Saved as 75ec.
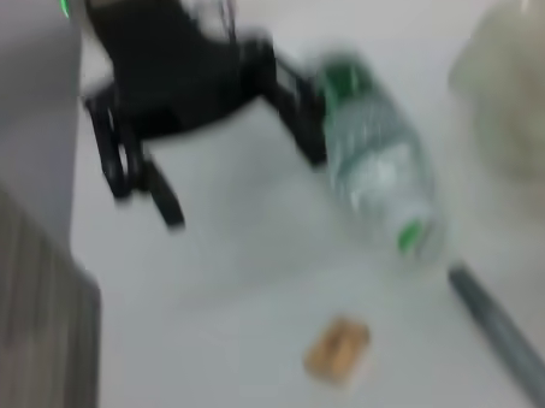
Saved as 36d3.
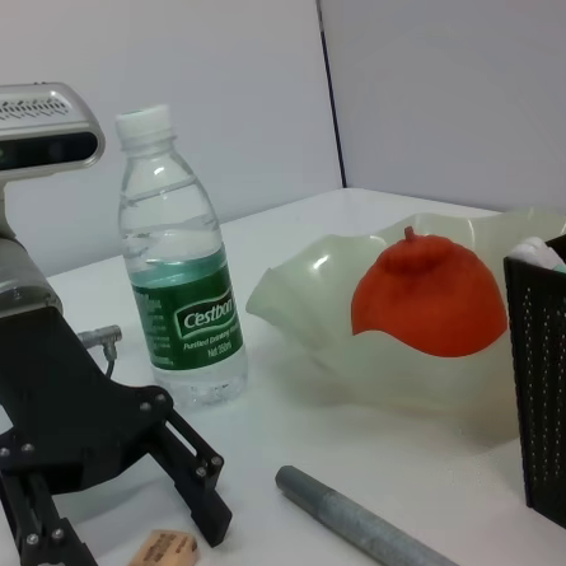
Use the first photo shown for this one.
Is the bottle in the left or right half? right
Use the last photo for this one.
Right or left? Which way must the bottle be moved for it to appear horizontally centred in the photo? right
